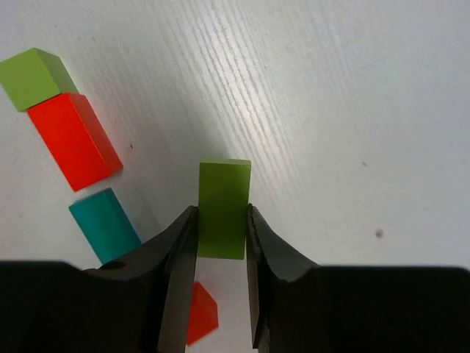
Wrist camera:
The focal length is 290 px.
<question>Would sliding the teal block located at (98, 213) a little leftward in the image bring it nearer to the green wooden cube located at (224, 178)?</question>
<answer>no</answer>
<question>Of right or left, which half of the picture contains the red block located at (66, 121)?</question>
<answer>left</answer>
<question>Would moving the teal block located at (98, 213) a bit to the right, as the camera sees it, bring it sideways closer to the green wooden cube located at (224, 178)?</question>
<answer>yes</answer>
<question>If you spun the picture half a turn, which of the red block located at (66, 121) or the green wooden cube located at (224, 178) would sit lower in the frame?</question>
<answer>the red block</answer>
<question>Turn the image a quarter turn anticlockwise: which of the red block located at (66, 121) or the green wooden cube located at (224, 178) is then nearer the left-hand edge?</question>
<answer>the red block</answer>
